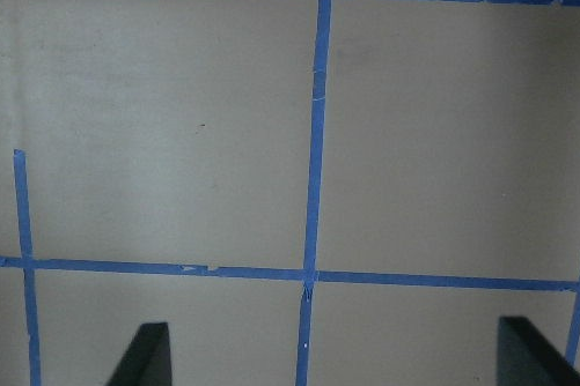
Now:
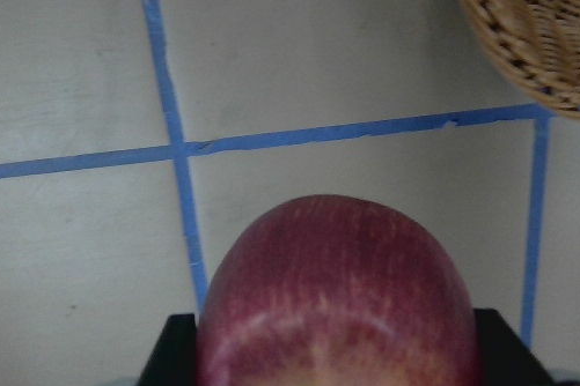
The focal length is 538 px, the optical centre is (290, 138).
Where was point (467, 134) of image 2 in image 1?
[569, 13]
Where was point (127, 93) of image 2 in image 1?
out of view
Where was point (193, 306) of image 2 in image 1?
[305, 142]
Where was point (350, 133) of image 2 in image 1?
out of view
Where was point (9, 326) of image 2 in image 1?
[141, 135]
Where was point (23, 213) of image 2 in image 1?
[182, 27]
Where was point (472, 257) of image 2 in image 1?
[557, 133]
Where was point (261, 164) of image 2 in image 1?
[391, 14]
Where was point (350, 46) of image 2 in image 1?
out of view
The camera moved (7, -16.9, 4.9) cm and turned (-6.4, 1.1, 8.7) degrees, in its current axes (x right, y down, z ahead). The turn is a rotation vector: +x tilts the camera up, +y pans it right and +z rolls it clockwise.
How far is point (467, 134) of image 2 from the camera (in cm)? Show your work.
Same point in image 1: (569, 13)
Lens distortion: small
With the camera's turn undone = (569, 13) rotated by (6.4, -1.1, -8.7) degrees = (539, -92)
Shift in y = -92 - 134 = -226 px
Pixels from centre = -92 - 138 = -230 px
Depth = (focal length * move down - pixels from centre * move ahead) / shift = (538 * (-16.9) - (-230) * 4.9) / (-226) = (-9092.2 - (-1127)) / (-226) = -7965.2 / (-226) = 35.2 cm
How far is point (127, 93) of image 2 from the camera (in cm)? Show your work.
Same point in image 1: out of view, so can't triangulate
Depth: about 33.3 cm
